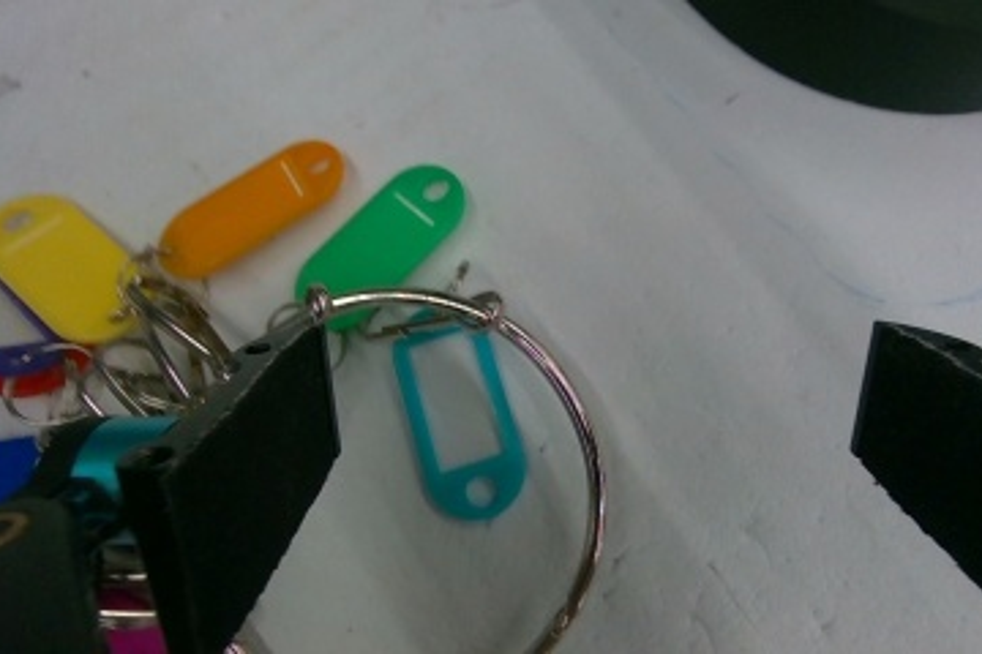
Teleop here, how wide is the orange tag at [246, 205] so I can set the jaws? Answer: The orange tag at [246, 205] measures 1.7 cm across.
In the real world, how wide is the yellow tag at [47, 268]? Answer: The yellow tag at [47, 268] measures 2.4 cm across.
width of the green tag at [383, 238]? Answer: The green tag at [383, 238] measures 1.9 cm across.
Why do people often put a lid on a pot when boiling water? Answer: The lid keeps heat in, so the water boils faster.
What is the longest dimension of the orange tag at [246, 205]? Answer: Taking its longest dimension, the orange tag at [246, 205] measures about 4.8 cm.
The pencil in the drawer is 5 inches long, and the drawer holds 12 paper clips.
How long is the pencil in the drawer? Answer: 5 inches
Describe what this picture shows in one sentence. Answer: A big metal ring and a bunch of colourful plastic key tags lie on a white surface, with two black gripper jaws in the foreground.
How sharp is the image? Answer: It's a bit soft and grainy, though the main objects are still easy to make out.
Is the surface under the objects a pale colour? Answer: Yes, it's white or light grey.
